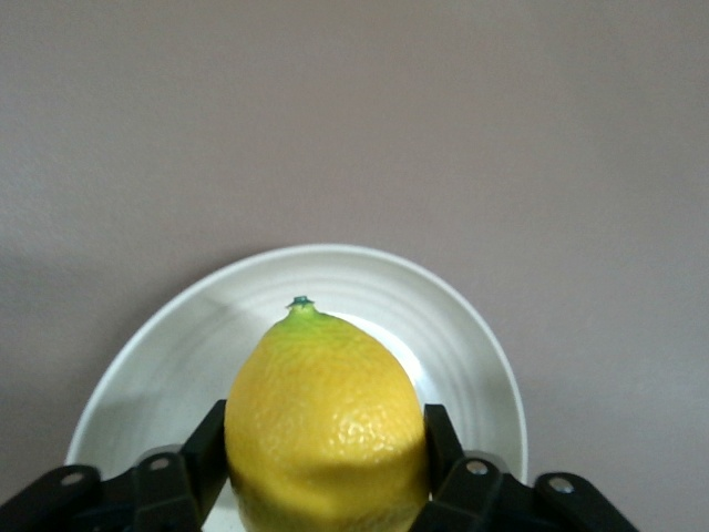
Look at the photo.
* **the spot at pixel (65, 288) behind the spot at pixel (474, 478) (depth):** 6.3 centimetres
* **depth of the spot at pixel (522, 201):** 25.7 centimetres
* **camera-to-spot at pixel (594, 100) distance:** 28.4 centimetres
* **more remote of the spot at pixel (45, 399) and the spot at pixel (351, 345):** the spot at pixel (45, 399)
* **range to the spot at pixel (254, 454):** 11.5 centimetres
